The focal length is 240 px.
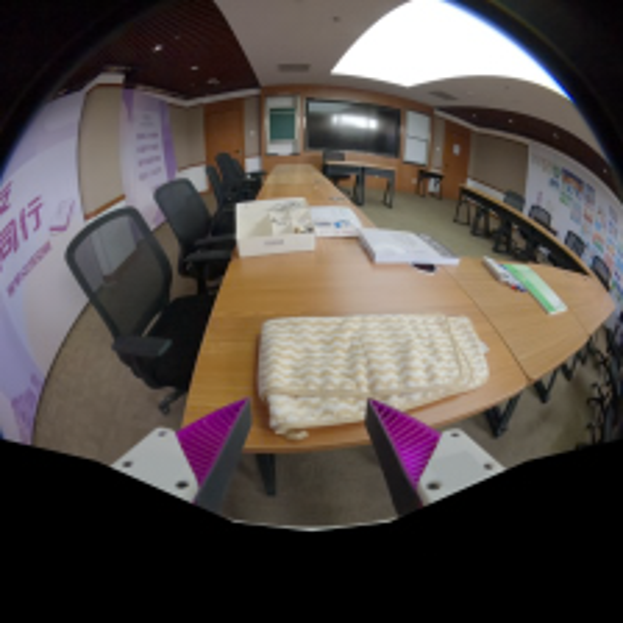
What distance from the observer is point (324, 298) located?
49.4cm

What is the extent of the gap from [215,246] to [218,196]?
0.77m

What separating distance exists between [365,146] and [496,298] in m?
5.75

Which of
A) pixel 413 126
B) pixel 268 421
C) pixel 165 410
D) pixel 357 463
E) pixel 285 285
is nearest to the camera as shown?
pixel 268 421

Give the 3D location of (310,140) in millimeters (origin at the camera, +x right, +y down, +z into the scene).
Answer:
(-39, -3849, 4526)

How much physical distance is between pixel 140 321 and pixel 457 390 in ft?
3.33

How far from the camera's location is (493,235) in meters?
3.30

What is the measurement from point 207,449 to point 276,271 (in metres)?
0.52

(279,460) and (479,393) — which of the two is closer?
(479,393)

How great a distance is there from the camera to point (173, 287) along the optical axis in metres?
1.89

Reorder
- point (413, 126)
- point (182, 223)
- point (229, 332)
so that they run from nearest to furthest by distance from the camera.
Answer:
point (229, 332) < point (182, 223) < point (413, 126)

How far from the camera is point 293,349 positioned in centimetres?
35.2

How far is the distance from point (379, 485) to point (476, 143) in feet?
26.55

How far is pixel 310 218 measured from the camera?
2.225 feet

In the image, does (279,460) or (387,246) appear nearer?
(387,246)

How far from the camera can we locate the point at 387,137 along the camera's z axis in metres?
4.54

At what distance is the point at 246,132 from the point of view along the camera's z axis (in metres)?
4.24

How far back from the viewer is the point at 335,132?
443.0 cm

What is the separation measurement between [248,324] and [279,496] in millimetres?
778

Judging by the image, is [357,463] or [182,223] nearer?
[357,463]

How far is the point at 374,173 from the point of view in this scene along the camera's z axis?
3.57m

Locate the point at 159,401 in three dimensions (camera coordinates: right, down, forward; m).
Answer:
(-0.803, 0.482, 1.035)

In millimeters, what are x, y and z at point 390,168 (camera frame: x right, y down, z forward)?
(1374, -2480, 3557)
